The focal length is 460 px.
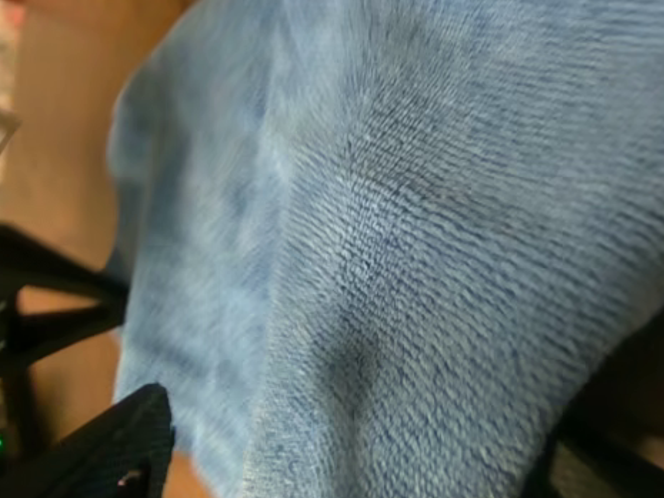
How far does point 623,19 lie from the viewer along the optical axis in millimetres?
81

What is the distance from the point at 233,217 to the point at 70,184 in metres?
0.278

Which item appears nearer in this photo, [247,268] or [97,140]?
[247,268]

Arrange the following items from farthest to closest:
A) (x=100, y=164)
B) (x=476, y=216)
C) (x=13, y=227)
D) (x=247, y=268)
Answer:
(x=100, y=164) > (x=13, y=227) > (x=247, y=268) > (x=476, y=216)

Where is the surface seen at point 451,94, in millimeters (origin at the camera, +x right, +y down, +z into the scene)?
(27, -34, 103)

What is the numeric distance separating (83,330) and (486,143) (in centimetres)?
22.9

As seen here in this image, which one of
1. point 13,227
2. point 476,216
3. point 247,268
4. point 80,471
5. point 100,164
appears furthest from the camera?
point 100,164

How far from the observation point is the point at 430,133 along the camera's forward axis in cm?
10.5

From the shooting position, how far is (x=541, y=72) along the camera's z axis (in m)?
0.090

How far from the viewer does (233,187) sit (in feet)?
0.557

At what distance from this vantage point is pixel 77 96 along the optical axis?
14.90 inches

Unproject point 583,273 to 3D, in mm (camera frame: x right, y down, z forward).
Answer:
(43, 4, 78)

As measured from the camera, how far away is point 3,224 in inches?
9.09

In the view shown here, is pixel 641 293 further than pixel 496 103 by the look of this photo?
No

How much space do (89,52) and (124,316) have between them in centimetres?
23.6

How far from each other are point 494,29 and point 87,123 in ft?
1.104

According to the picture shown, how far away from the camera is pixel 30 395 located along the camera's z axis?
458 millimetres

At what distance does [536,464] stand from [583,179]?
0.050m

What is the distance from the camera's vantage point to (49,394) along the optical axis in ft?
1.307

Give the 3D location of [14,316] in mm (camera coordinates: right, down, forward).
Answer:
(-157, 33, 227)

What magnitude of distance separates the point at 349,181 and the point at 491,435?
66mm

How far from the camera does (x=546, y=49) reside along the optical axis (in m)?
0.090

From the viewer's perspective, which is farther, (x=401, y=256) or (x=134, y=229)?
(x=134, y=229)
